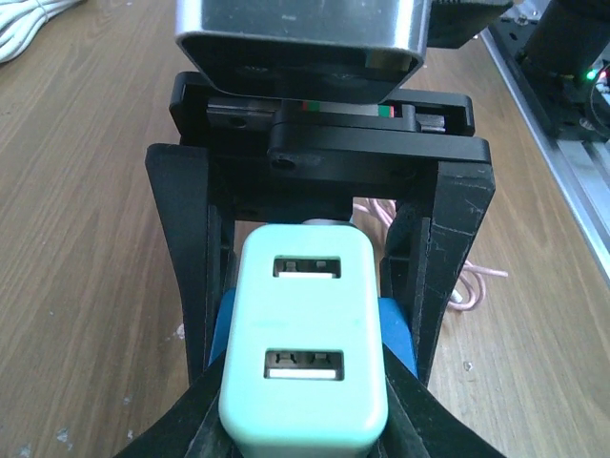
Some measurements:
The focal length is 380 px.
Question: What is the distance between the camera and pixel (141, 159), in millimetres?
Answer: Estimated at 271 millimetres.

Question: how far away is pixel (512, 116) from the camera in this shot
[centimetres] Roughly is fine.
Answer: About 33 centimetres.

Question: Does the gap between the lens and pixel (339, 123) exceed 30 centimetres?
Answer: no

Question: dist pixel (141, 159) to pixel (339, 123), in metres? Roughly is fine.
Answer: It's about 0.20 metres.

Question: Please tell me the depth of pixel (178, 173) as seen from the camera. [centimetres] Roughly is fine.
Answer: The camera is 11 centimetres from pixel (178, 173).

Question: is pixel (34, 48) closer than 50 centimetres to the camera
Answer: yes

